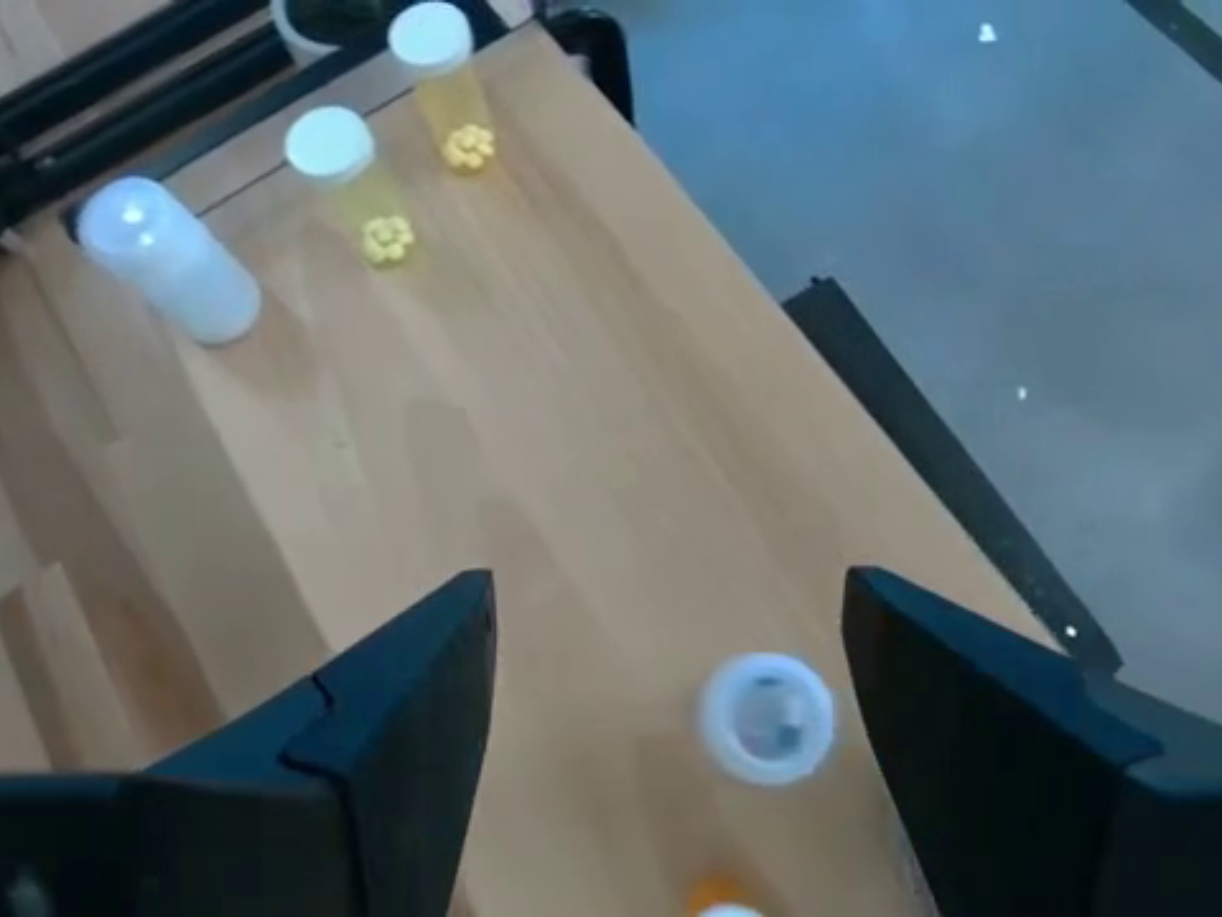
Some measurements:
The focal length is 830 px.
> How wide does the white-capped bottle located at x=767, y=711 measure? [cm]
Just about 3.2 cm.
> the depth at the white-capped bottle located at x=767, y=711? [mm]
Close to 204 mm.
